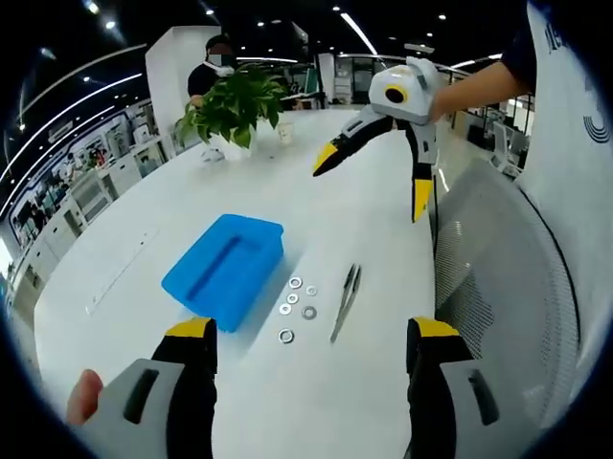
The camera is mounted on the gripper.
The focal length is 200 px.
Please report the distance between the lens and the point at [475, 217].
It's roughly 10.0 in from the lens.
How far is the point at [412, 251] located from the point at [283, 326]?
9.1 in
I'm trying to tell which is farther from the camera, the point at [337, 346] or the point at [412, 251].
The point at [412, 251], by depth.
In this picture, how far from the camera is the point at [283, 326]?
It's 9.0 in away.
Is the point at [223, 69] farther from the camera than the point at [395, 351]? Write 1 for yes and 0 for no.
1
Are the camera and the point at [175, 91] more than 50 in apart? Write 1 for yes and 0 for no.
1
